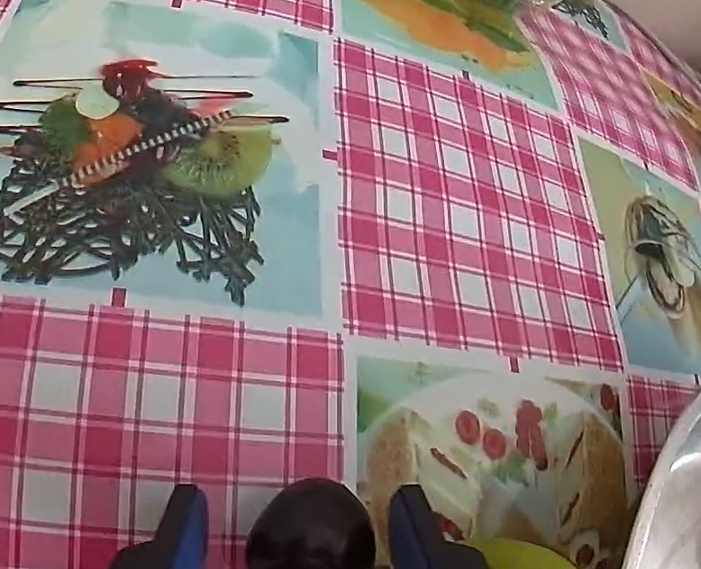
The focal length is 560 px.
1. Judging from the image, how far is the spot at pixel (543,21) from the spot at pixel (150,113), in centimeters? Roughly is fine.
27 cm
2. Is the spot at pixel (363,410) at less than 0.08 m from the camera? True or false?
false
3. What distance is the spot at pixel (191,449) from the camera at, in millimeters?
126 mm
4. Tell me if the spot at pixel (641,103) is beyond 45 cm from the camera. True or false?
false
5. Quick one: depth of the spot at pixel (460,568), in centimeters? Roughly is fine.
8 cm
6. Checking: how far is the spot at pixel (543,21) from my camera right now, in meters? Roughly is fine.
0.31 m
